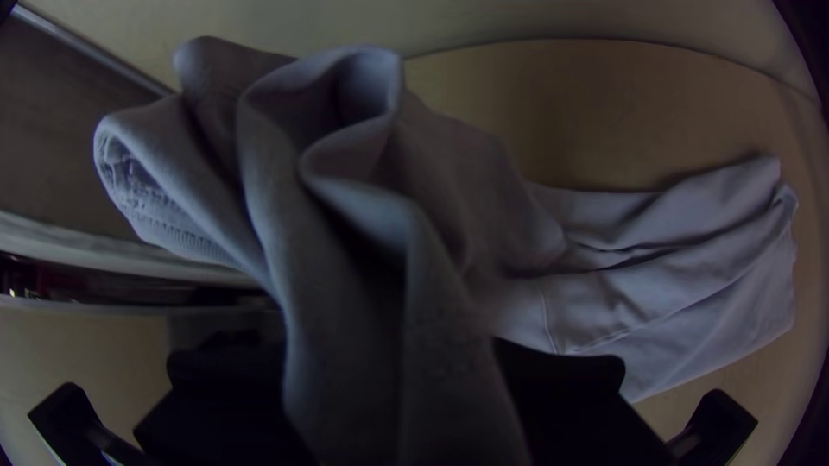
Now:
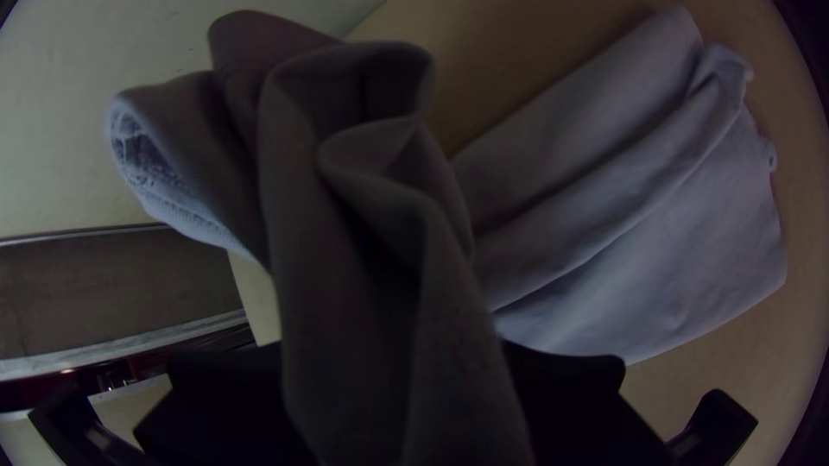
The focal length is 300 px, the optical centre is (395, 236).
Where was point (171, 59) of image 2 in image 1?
out of view
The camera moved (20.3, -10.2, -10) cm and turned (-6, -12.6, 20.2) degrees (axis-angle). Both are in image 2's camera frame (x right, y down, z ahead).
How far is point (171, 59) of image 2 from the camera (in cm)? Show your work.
Match in image 1: out of view, so can't triangulate
Depth ≈ 19.8 cm
